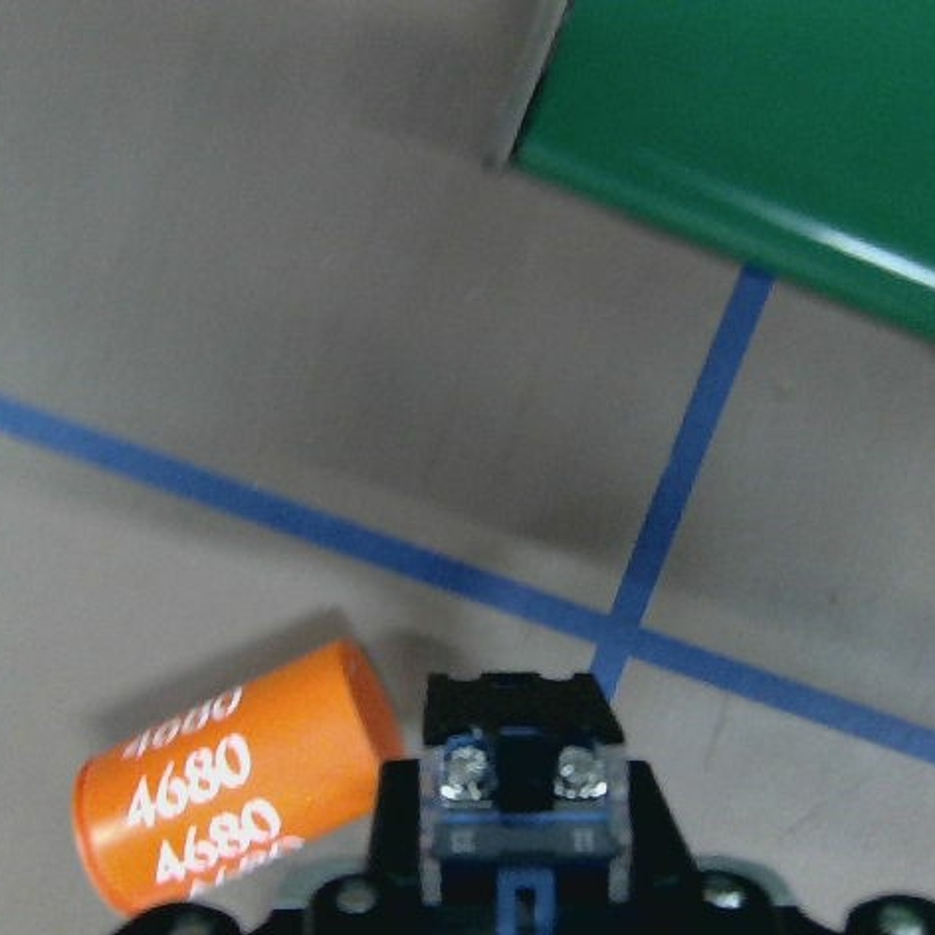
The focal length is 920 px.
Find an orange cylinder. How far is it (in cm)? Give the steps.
Location: (270, 763)
Opposite edges: (79, 854), (390, 709)
Size in pixels = √((390 − 79)² + (854 − 709)²) = 343 px
Real size ≈ 8.6 cm
Distance from the camera = focal length × real size / size in pixels = 920 × 8.6 / 343 = 23.1 cm
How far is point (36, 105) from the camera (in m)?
0.256
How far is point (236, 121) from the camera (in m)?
0.258
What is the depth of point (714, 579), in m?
0.274
